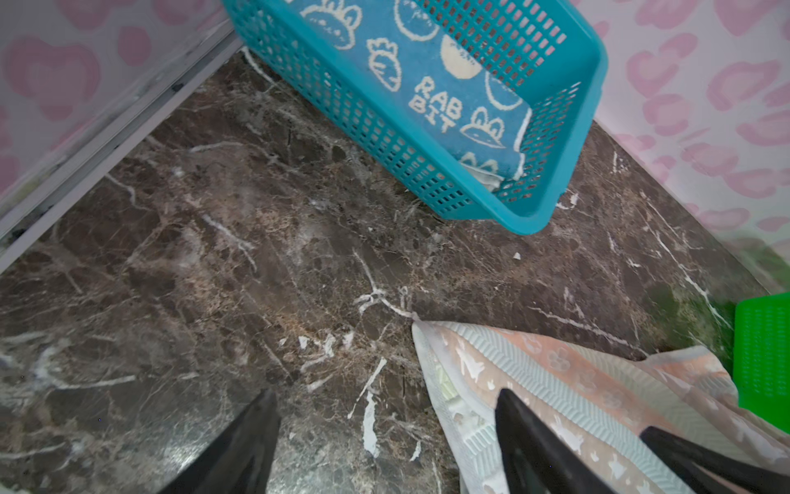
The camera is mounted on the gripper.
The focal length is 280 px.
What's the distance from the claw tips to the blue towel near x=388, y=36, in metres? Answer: 0.303
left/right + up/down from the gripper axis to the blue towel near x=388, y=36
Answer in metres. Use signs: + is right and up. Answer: 0.008, 0.138
